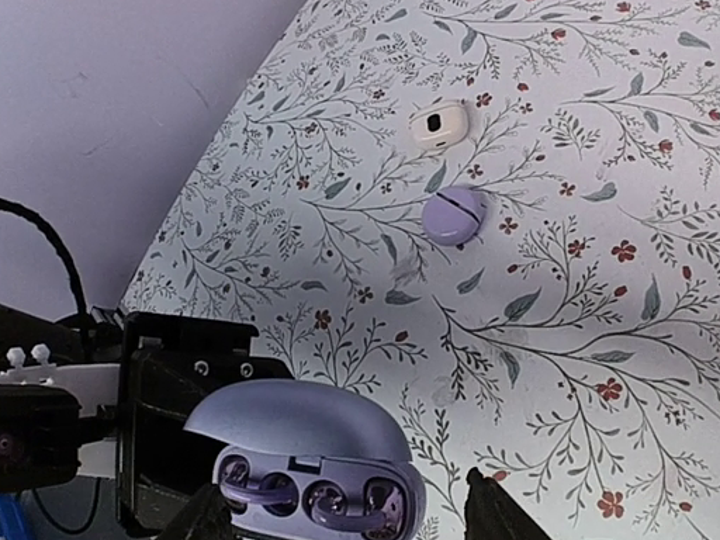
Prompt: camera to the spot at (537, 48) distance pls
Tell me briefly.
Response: In camera coordinates, the spot at (537, 48) has a depth of 15.9 inches.

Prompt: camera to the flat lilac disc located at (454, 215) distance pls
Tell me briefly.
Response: In camera coordinates, the flat lilac disc located at (454, 215) has a depth of 14.4 inches.

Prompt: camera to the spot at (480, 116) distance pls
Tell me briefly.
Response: In camera coordinates, the spot at (480, 116) has a depth of 16.2 inches.

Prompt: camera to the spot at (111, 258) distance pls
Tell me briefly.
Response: In camera coordinates, the spot at (111, 258) has a depth of 26.6 inches.

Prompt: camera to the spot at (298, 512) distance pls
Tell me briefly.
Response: In camera coordinates, the spot at (298, 512) has a depth of 4.7 inches.

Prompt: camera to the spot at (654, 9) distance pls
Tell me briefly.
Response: In camera coordinates, the spot at (654, 9) has a depth of 13.6 inches.

